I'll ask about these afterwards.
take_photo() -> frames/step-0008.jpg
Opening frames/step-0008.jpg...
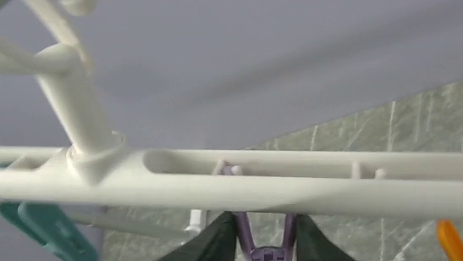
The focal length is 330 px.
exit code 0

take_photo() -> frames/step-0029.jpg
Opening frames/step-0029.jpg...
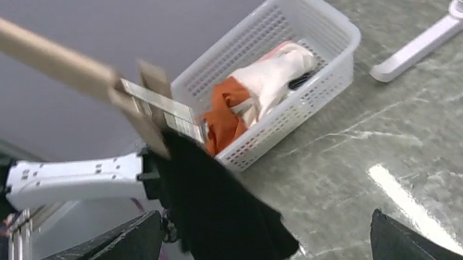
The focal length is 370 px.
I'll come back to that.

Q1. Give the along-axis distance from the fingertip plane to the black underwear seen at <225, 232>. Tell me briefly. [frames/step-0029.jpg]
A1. 50 mm from the fingertips.

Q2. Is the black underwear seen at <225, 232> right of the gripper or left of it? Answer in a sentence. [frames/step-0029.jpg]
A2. That's left.

